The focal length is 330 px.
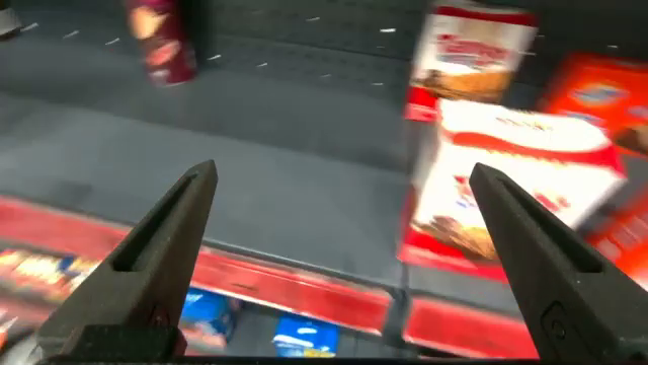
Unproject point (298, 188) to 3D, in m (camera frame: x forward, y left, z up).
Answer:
(0.342, 0.025, -0.007)

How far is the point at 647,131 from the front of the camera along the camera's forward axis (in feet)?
1.240

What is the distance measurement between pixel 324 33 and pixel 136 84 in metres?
0.271

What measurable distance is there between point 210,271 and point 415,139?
272 mm

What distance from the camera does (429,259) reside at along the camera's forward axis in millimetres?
272

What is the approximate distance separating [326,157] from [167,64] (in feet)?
0.862

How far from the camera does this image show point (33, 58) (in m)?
0.481

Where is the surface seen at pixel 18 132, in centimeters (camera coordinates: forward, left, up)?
(37.7, 35.0, 5.7)

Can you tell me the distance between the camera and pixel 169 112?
41.9 cm

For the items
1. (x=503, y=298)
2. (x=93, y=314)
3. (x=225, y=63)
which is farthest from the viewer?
(x=225, y=63)

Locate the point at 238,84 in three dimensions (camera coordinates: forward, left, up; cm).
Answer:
(46.4, 11.8, 13.6)

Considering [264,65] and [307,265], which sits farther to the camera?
[264,65]

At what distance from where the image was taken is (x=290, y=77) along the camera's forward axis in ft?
1.577

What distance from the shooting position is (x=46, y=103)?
0.414 meters

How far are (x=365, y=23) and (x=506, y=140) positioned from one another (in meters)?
0.323

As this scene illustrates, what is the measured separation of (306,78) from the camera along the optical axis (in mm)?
481

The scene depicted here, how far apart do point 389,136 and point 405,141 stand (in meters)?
0.020

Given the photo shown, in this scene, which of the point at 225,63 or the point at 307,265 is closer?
the point at 307,265

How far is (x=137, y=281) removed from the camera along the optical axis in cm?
7.2

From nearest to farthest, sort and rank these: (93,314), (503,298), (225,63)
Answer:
1. (93,314)
2. (503,298)
3. (225,63)

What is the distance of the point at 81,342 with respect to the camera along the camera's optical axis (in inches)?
2.29

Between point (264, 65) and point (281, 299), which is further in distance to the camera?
point (264, 65)

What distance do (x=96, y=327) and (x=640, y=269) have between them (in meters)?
0.318
